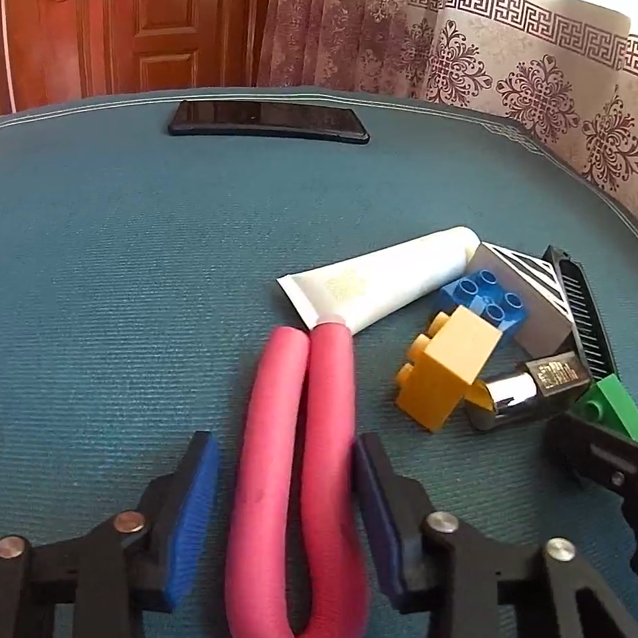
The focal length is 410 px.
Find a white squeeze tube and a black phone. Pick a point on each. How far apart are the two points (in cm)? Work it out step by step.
White squeeze tube: at (364, 288), depth ≈ 16.5 cm
Black phone: at (197, 116), depth ≈ 30.2 cm
Offset in the image plane ≈ 19.6 cm
Depth offset = 30.2 - 16.5 = 13.7 cm
Distance = sqrt(offset in the image plane^2 + depth offset^2) = sqrt(19.6^2 + 13.7^2) = 23.9 cm
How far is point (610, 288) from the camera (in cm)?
21.6
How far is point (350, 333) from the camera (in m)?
0.145
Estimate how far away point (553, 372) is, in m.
0.138
